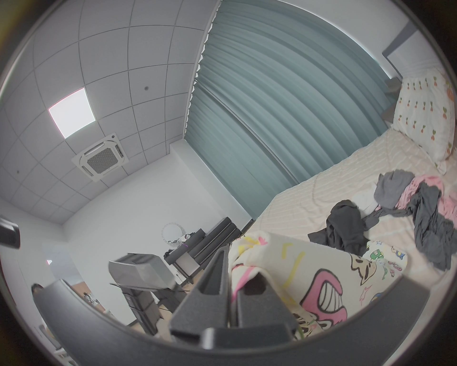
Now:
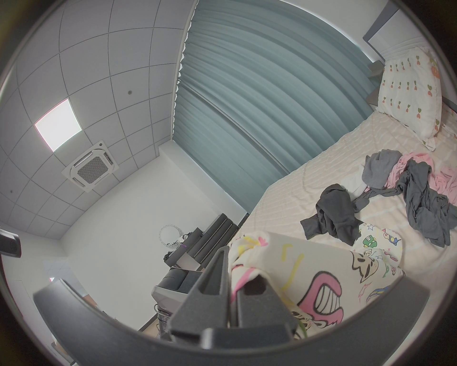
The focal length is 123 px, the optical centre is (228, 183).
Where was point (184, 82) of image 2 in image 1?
[201, 83]
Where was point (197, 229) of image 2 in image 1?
[200, 230]
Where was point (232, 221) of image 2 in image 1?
[235, 226]
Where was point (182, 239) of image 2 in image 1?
[184, 239]
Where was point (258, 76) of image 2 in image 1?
[275, 83]
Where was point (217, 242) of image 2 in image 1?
[220, 244]
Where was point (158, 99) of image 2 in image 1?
[173, 98]
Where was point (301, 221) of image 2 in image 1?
[309, 235]
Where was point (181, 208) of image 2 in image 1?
[187, 208]
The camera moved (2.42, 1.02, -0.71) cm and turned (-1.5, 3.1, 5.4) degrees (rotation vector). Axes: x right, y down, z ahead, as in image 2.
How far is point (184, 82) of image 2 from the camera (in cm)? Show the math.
Match in image 1: (201, 83)
Lens distortion: too large to triangulate
Depth ≈ 176.9 cm
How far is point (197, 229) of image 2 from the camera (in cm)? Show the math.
Match in image 1: (200, 230)
Lens distortion: small
With the camera's turn undone = (200, 230) rotated by (1.5, -3.1, -5.4) degrees = (198, 230)
Shift in x = 198 - 197 = 1 px, too small to triangulate
Depth ≈ 250.2 cm
